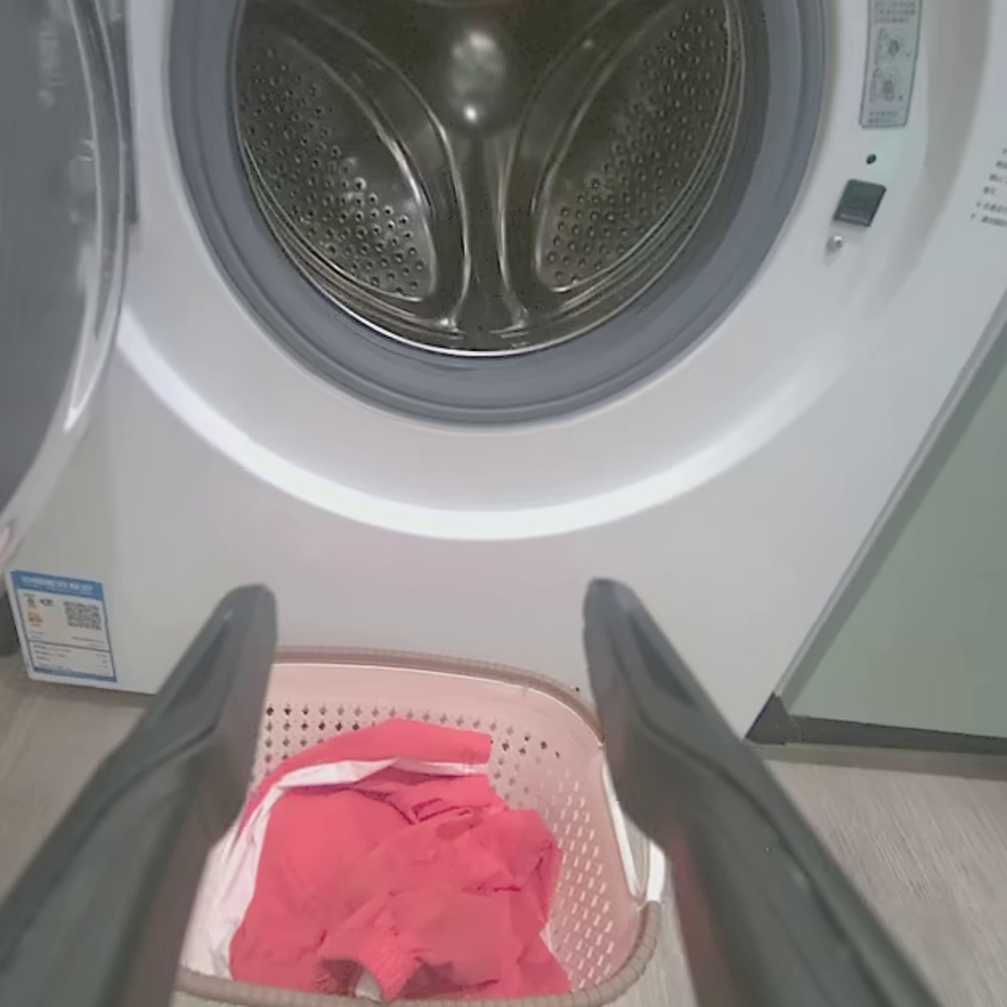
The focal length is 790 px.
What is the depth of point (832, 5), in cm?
37.8
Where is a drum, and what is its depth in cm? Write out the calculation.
Position in the image: (484, 152)
Endpoints: (241, 156), (728, 156)
Apparent span = 728 - 241 = 487 px
Actual span ≈ 27.1 cm
Distance = focal length × actual span / apparent span = 790 × 27.1 / 487 = 44.0 cm
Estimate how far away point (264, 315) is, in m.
0.480
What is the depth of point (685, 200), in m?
0.443
